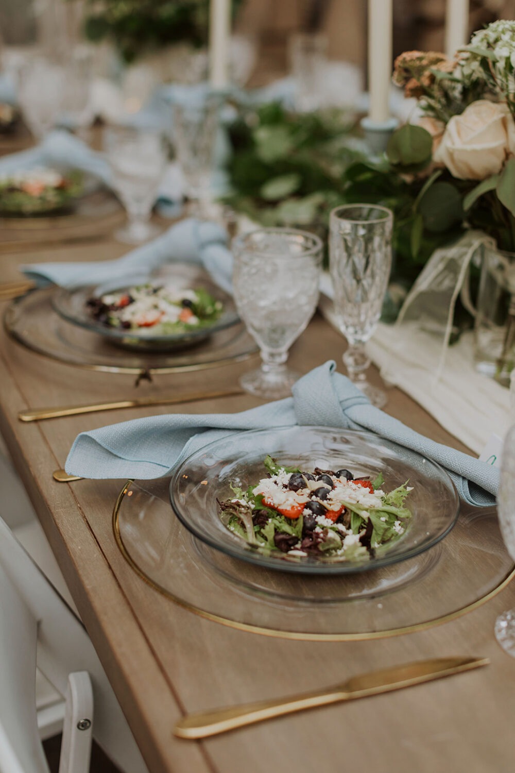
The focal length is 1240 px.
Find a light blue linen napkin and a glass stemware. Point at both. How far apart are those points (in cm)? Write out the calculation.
Light blue linen napkin: pixel (303, 407), depth ≈ 120.1 cm
Glass stemware: pixel (360, 281), depth ≈ 129.1 cm
Gap in the image plane ≈ 14.3 cm
Depth gap = 129.1 - 120.1 = 9.0 cm
Distance = sqrt(gap in the image plane^2 + depth gap^2) = sqrt(14.3^2 + 9.0^2) = 16.9 cm
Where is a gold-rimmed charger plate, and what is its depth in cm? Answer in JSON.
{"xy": [103, 352], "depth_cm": 142.0}
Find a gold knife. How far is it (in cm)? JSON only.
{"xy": [324, 697], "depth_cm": 90.8}
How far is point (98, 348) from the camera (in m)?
1.433
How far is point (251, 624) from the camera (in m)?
0.961
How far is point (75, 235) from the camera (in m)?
1.895
